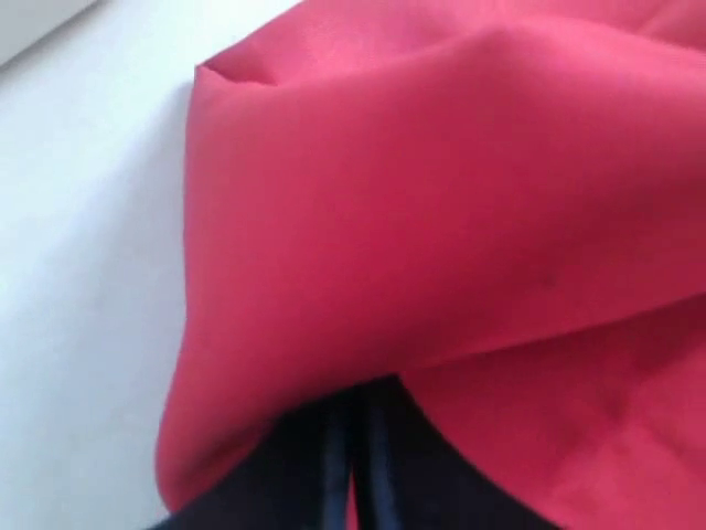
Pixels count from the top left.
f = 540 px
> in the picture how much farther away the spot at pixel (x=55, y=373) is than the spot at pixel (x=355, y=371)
0.035 m.
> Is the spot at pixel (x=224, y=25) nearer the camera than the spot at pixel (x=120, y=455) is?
No.
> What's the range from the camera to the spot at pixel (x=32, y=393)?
0.136 m.
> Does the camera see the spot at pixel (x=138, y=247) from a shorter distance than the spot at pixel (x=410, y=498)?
No.
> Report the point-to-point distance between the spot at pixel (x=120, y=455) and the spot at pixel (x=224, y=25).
0.117 m.
